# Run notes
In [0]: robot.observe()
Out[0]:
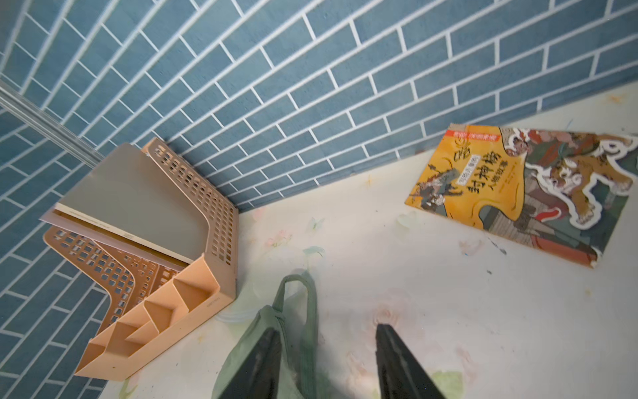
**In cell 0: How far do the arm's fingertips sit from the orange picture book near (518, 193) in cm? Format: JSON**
{"value_cm": 35.6}

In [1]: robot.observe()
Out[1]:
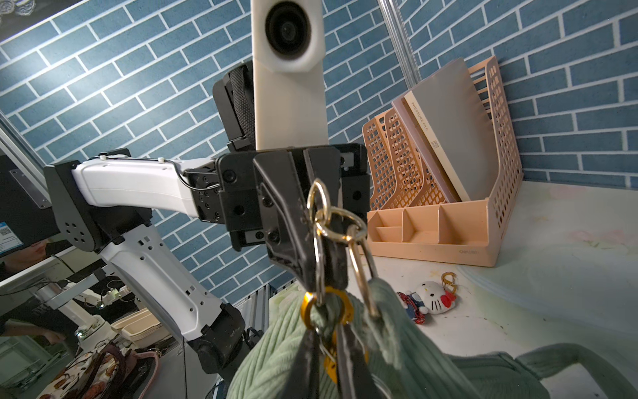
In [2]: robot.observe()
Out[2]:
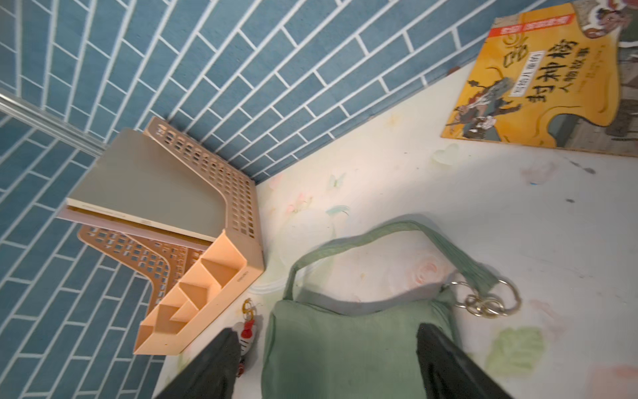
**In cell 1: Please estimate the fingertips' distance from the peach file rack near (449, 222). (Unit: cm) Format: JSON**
{"value_cm": 43.2}

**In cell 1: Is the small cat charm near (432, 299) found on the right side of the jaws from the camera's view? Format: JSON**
{"value": true}

